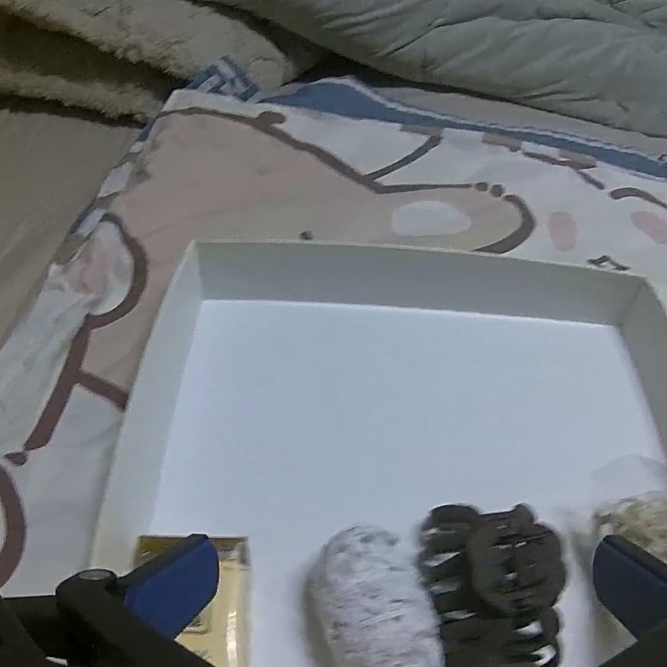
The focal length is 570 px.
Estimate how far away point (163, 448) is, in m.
0.294
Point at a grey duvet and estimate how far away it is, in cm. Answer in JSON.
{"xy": [560, 3], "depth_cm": 63.6}
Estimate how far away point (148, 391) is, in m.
0.277
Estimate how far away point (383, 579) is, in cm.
23.2
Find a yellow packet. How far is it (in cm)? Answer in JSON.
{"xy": [231, 605], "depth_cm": 22.9}
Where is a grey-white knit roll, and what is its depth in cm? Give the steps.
Pixel: (376, 613)
Edge pixels: (321, 633), (431, 600)
Apparent span = √((431 − 321)² + (633 − 600)²) = 115 px
Real span ≈ 4.9 cm
Depth = focal length × real span ÷ apparent span = 570 × 4.9 ÷ 115 = 24.3 cm
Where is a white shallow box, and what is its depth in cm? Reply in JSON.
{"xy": [163, 338], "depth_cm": 29.7}
